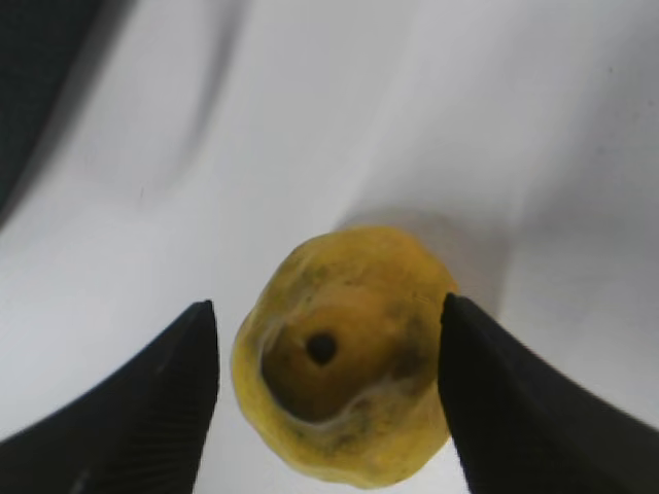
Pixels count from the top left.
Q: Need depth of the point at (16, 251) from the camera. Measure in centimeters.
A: 26.4
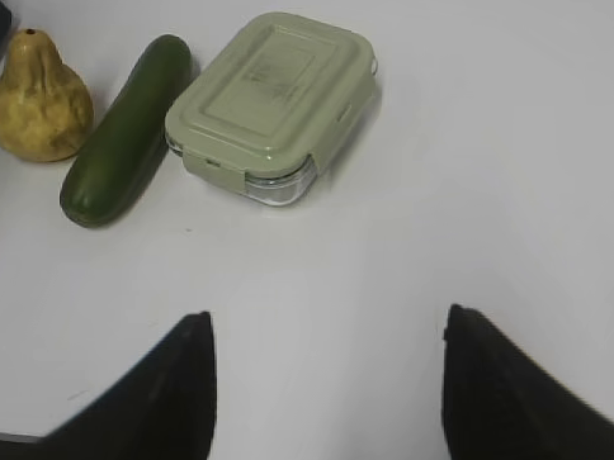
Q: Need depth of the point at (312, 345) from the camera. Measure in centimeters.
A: 36.8
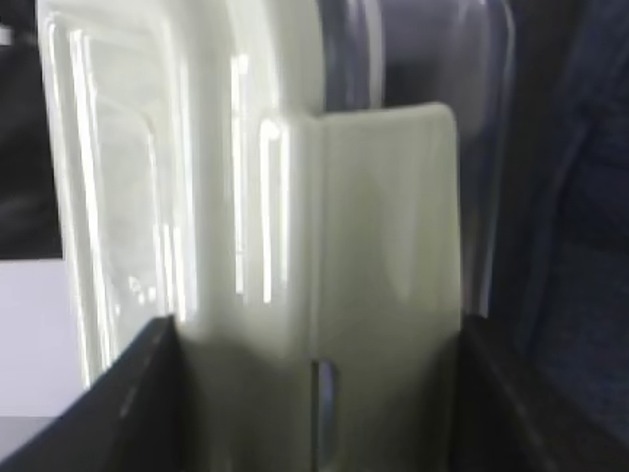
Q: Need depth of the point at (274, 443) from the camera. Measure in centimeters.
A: 10.1
